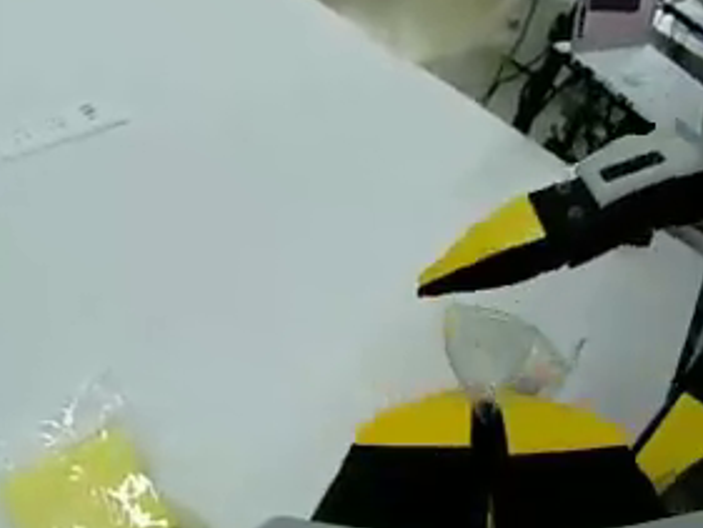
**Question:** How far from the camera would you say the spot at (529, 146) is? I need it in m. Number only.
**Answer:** 0.687

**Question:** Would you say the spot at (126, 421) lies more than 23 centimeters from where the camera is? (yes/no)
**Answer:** yes

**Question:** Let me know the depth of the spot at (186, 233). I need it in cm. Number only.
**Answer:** 44.4

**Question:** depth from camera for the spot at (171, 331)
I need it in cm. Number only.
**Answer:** 38.0

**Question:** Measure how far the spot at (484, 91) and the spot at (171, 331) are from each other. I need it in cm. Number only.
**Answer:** 248.0

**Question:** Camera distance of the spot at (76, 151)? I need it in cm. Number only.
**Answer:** 46.5

